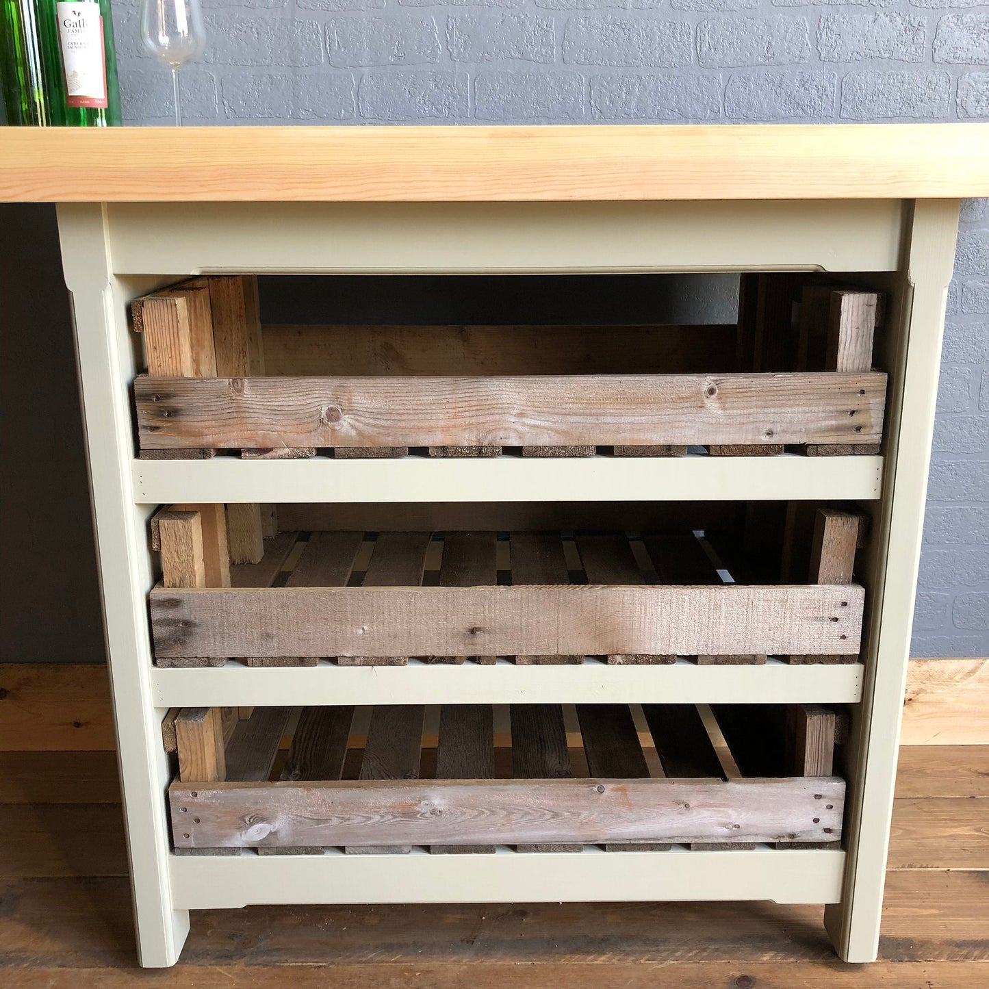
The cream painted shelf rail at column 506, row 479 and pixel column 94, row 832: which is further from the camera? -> pixel column 94, row 832
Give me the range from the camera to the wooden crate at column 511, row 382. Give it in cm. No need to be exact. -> approx. 150 centimetres
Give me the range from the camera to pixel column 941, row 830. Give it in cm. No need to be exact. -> approx. 193 centimetres
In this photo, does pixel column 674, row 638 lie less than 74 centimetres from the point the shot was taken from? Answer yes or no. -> no
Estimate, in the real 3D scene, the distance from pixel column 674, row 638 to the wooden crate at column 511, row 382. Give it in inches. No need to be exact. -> approx. 13 inches
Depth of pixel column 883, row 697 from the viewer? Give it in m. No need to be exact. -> approx. 1.57 metres
